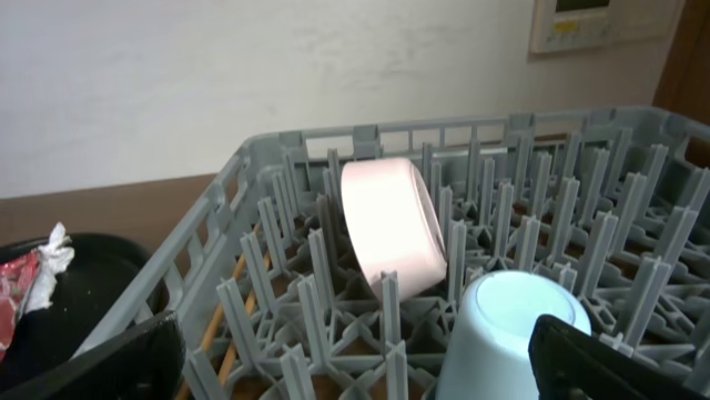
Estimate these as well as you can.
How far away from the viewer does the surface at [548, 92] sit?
Approximately 61.3 centimeters.
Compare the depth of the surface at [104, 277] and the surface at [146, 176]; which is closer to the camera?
The surface at [104, 277].
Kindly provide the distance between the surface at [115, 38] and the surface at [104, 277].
Approximately 34.9 centimeters.
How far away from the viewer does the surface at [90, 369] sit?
Approximately 6.4 centimeters.
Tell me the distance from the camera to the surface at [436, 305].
Approximately 30.7 centimeters.
